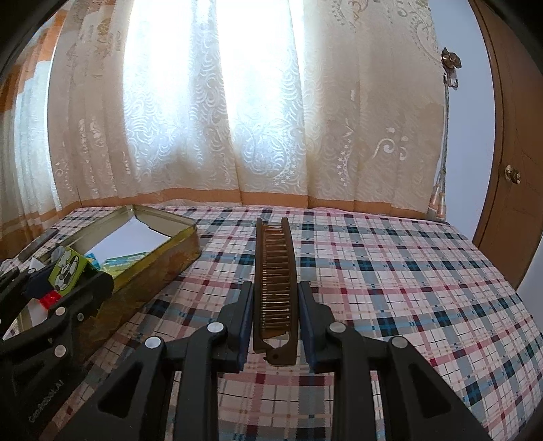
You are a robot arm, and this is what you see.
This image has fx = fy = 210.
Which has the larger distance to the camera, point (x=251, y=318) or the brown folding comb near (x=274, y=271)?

the brown folding comb near (x=274, y=271)

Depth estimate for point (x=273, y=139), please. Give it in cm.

Approximately 37.2 centimetres.

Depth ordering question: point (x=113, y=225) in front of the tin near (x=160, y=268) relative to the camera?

No.

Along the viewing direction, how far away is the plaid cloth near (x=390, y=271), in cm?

Depth: 25.7 centimetres.

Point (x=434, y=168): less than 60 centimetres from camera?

Yes.

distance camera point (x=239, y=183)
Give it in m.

0.443 metres.

